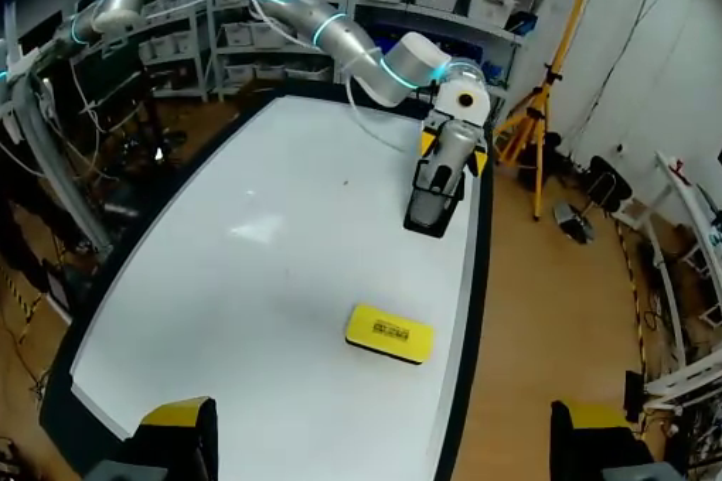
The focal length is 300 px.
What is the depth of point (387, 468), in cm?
30.6
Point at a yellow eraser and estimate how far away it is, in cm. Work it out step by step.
Position in the image: (378, 331)
Endpoints: (349, 321), (431, 347)
Apparent span = √((431 - 349)² + (347 - 321)²) = 86 px
Actual span ≈ 11.1 cm
Depth = focal length · actual span / apparent span = 300 · 11.1 / 86 = 38.7 cm
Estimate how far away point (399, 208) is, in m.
0.527
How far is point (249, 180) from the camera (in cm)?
52.4
